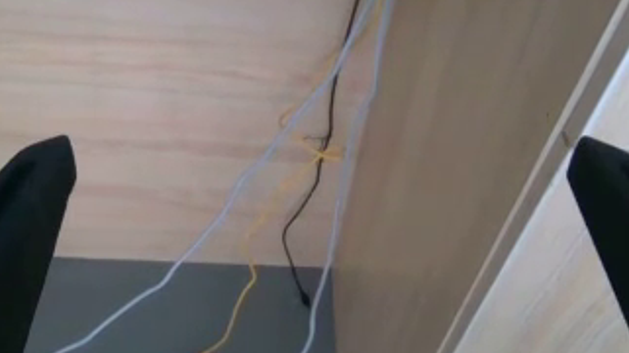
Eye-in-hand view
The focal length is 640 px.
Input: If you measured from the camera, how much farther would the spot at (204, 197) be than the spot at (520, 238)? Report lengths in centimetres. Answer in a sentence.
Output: The depth offset of the spot at (204, 197) relative to the spot at (520, 238) is 58.3cm.
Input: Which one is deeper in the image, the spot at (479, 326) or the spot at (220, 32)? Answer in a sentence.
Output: Given the spot at (220, 32) and the spot at (479, 326), the farther one from the lens is the spot at (220, 32).
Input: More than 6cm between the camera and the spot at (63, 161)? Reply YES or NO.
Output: YES
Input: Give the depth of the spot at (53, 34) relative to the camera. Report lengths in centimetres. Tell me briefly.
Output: The depth of the spot at (53, 34) is 79.9cm.
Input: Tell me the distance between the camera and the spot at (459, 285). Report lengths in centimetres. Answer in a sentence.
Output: The z-distance from the camera to the spot at (459, 285) is 53.7cm.
